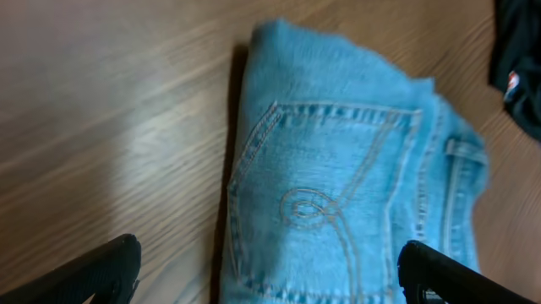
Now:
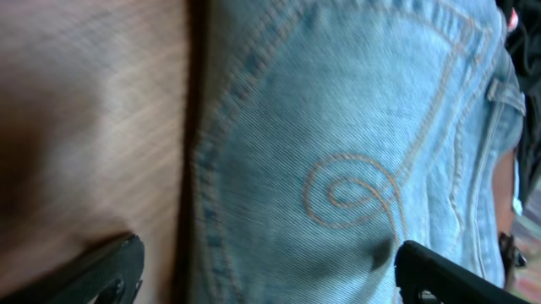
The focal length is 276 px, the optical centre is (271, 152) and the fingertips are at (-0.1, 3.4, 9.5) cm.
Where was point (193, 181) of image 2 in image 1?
[227, 201]
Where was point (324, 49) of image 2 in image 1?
[288, 135]
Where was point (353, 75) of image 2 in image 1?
[304, 147]
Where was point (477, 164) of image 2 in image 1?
[445, 203]
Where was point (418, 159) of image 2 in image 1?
[361, 193]
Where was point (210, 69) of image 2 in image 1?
[237, 142]
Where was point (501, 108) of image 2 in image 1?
[458, 160]
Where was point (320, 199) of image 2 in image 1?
[289, 211]
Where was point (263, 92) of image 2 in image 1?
[260, 155]
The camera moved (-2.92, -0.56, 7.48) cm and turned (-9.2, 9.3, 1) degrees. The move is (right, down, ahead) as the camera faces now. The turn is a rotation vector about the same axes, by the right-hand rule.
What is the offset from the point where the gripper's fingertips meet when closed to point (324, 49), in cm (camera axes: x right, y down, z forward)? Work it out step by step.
Match in image 1: (288, 135)
Lens distortion: small
With the camera's turn undone = (288, 135) rotated by (9.2, -9.3, -1) degrees = (242, 90)
Parallax in x = 242 - 324 = -82 px
Pixels from centre = 242 - 271 = -29 px
Depth = (focal length * move right - pixels from centre * move ahead) / parallax = (276 * (-2.92) - (-29) * 7.48) / (-82) = (-805.92 - (-216.92)) / (-82) = -589 / (-82) = 7.2 cm
Right of the camera = (x - centre x) * depth / focal length = (324 - 271) * 7.2 / 276 = 1.4 cm
Down from the camera = (y - centre y) * depth / focal length = (49 - 152) * 7.2 / 276 = -2.7 cm
From the fingertips = (right, down, depth) - fingertips = (1.4, -2.7, 7.2) - (-0.1, 3.4, 9.5) = (1.5, -6.1, -2.3) cm
Would closing now pinch that exact spot? no
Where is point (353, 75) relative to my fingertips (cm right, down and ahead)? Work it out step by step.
Match in image 1: (304, 147)
Lens distortion: small
With the camera's turn undone = (304, 147) rotated by (9.2, -9.3, -1) degrees = (259, 102)
Parallax in x = 259 - 353 = -94 px
Pixels from centre = 259 - 271 = -12 px
Depth = (focal length * move right - pixels from centre * move ahead) / parallax = (276 * (-2.92) - (-12) * 7.48) / (-94) = (-805.92 - (-89.76)) / (-94) = -716.16 / (-94) = 7.6 cm
Right of the camera = (x - centre x) * depth / focal length = (353 - 271) * 7.6 / 276 = 2.3 cm
Down from the camera = (y - centre y) * depth / focal length = (75 - 152) * 7.6 / 276 = -2.1 cm
From the fingertips = (right, down, depth) - fingertips = (2.3, -2.1, 7.6) - (-0.1, 3.4, 9.5) = (2.4, -5.5, -1.9) cm
Would closing now pinch that exact spot? no
